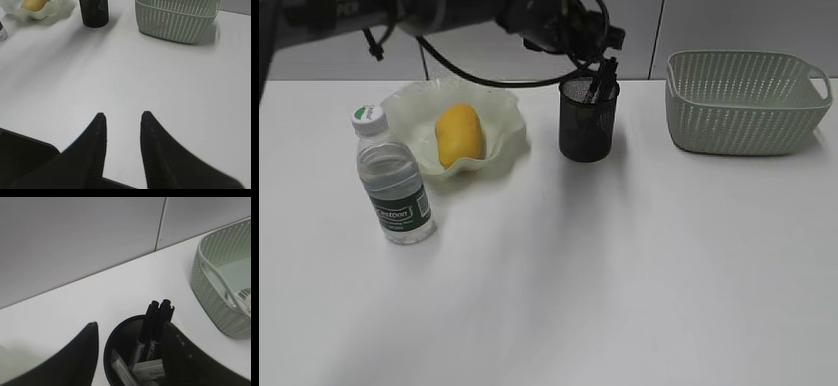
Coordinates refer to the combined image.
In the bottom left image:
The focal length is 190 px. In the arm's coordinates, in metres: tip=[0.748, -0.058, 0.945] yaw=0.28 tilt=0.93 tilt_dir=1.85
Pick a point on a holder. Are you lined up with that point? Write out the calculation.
Holder: pixel (118, 343)
Going straight down, the gripper lands at: (128, 366)
Error right in the image ≈ -0.010 m
Error up in the image ≈ 0.020 m
Image right, in the arm's axes = (cos(yaw), sin(yaw)) = (cos(0.28), sin(0.28)) = (0.961, 0.276)
Image up, in the arm's axes = (-sin(yaw), cos(yaw)) = (-0.276, 0.961)
Move = error right * image right + error up * image up = -0.010 * (0.961, 0.276) + 0.020 * (-0.276, 0.961) = (-0.015, 0.016) m
New position = tip + move = (0.748, -0.058) + (-0.015, 0.016) = (0.733, -0.042) m
Length of the move = sqrt((-0.015)^2 + 0.016^2) = 0.022 m
Lined up (within 0.02 m)? 0.022 >= 0.02, so no
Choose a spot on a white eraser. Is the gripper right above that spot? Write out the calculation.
White eraser: pixel (147, 368)
Going straight down, the gripper lands at: (128, 366)
Error right in the image ≈ 0.020 m
Error up in the image ≈ -0.002 m
Image right, in the arm's axes = (cos(yaw), sin(yaw)) = (cos(0.28), sin(0.28)) = (0.961, 0.276)
Image up, in the arm's axes = (-sin(yaw), cos(yaw)) = (-0.276, 0.961)
Move = error right * image right + error up * image up = 0.020 * (0.961, 0.276) + (-0.002) * (-0.276, 0.961) = (0.020, 0.004) m
New position = tip + move = (0.748, -0.058) + (0.020, 0.004) = (0.768, -0.054) m
Length of the move = sqrt(0.020^2 + 0.004^2) = 0.02040 m
Lined up (within 0.02 m)? 0.02040 >= 0.02, so no
